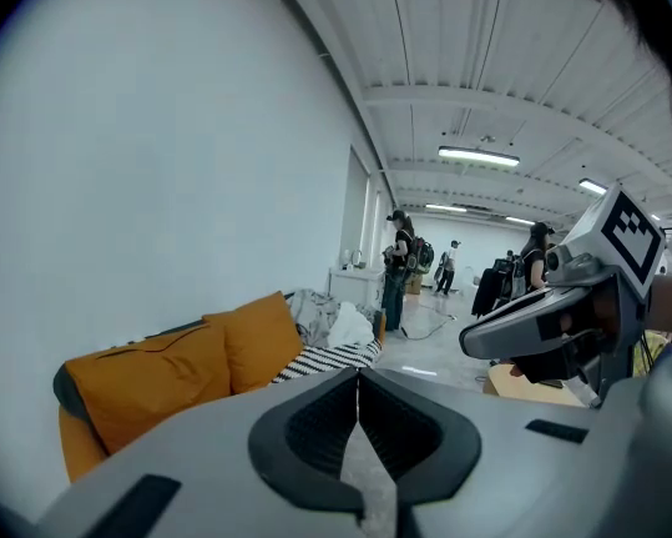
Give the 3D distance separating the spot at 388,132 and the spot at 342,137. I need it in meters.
1.275 meters.
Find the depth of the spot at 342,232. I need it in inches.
80.8 inches.
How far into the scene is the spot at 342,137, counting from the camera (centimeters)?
174.6 centimeters.
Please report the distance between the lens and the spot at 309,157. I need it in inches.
51.6 inches.
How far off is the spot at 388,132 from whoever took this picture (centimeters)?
248.5 centimeters.
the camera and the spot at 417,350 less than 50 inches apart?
No.
